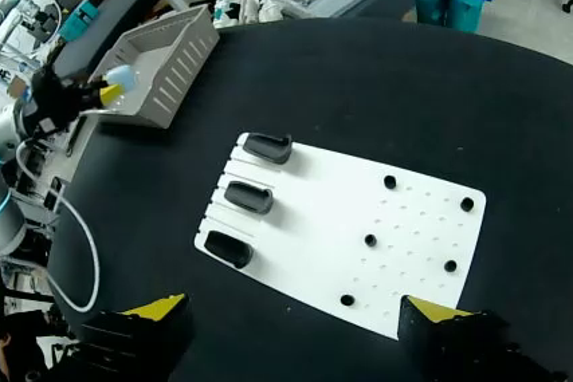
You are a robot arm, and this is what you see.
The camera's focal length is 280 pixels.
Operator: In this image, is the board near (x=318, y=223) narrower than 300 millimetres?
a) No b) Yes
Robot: b)
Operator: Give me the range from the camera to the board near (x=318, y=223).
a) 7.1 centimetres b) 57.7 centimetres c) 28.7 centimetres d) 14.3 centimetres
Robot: c)
